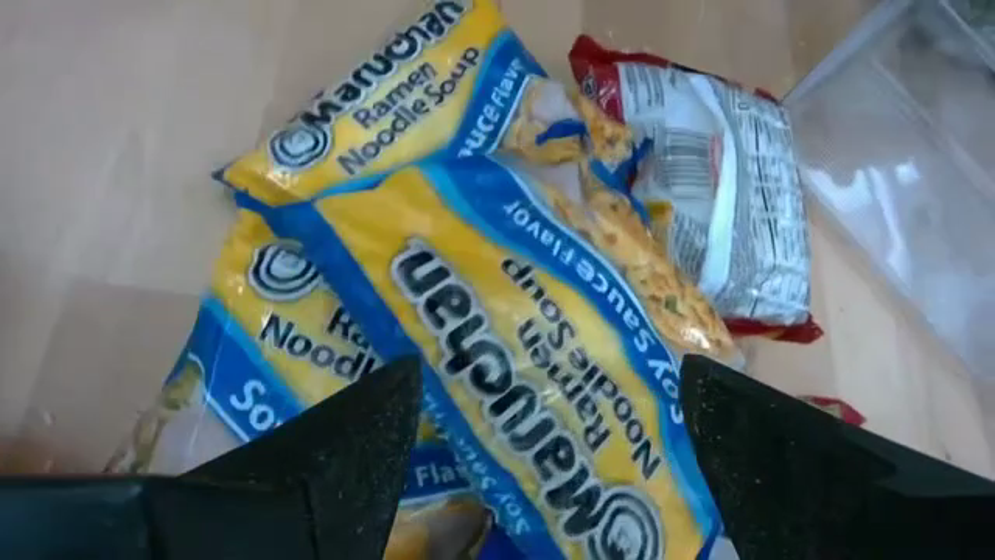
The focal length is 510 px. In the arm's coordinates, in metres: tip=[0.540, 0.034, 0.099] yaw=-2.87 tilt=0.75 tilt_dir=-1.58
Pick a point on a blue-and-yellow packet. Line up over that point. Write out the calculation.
Blue-and-yellow packet: at (529, 357)
Where the gripper would land: (520, 388)
Offset right in the image ≈ 0.002 m
Offset up in the image ≈ 0.008 m
Image right, in the arm's axes = (cos(yaw), sin(yaw)) = (cos(-2.87), sin(-2.87)) = (-0.963, -0.268)
Image up, in the arm's axes = (-sin(yaw), cos(yaw)) = (0.268, -0.963)
Move = offset right × image right + offset up × image up = 0.002 × (-0.963, -0.268) + 0.008 × (0.268, -0.963) = (0.000, -0.008) m
Goal = tip + move = (0.540, 0.034) + (0.000, -0.008) = (0.540, 0.026) m
Distance to move = √(0.000² + (-0.008)²) = 0.008 m
Lined up already (within 0.02 m)? 0.008 < 0.02, so yes
